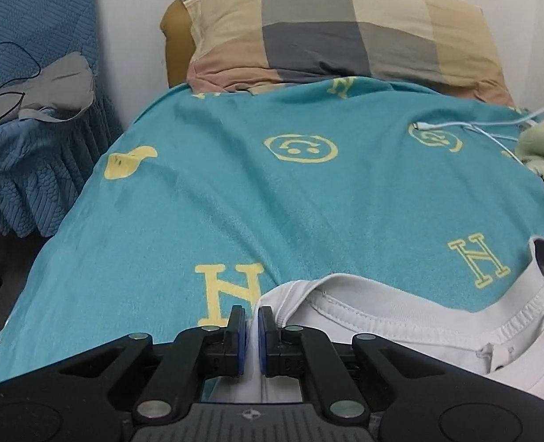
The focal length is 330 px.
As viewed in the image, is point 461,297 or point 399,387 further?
point 461,297

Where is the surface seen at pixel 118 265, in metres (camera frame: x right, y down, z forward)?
(-0.084, 0.024, 0.167)

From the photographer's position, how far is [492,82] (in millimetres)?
493

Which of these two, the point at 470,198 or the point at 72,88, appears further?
the point at 72,88

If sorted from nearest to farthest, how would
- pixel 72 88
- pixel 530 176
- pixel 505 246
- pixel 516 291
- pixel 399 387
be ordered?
pixel 399 387
pixel 516 291
pixel 505 246
pixel 530 176
pixel 72 88

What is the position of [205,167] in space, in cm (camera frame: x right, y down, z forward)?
(-4.8, -4.0, 23.7)

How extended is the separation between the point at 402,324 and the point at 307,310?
44 mm

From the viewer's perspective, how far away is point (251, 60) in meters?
0.44

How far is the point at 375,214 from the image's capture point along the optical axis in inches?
7.96

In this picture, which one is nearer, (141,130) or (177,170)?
(177,170)

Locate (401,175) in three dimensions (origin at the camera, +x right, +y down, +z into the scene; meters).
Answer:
(0.100, -0.035, 0.242)

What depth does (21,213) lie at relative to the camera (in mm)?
479

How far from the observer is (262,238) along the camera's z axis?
179mm

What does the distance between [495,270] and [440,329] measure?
6.6 cm

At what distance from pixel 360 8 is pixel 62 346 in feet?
1.95

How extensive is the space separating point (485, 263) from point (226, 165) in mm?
187

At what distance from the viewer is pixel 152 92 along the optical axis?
2.533 ft

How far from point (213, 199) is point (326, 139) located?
132mm

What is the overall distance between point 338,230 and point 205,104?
21.6 centimetres

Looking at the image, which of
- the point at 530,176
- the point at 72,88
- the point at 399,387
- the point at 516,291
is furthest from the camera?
the point at 72,88

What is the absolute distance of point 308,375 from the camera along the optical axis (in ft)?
0.26

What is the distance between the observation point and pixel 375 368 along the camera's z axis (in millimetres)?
76

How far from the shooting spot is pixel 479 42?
1.655ft
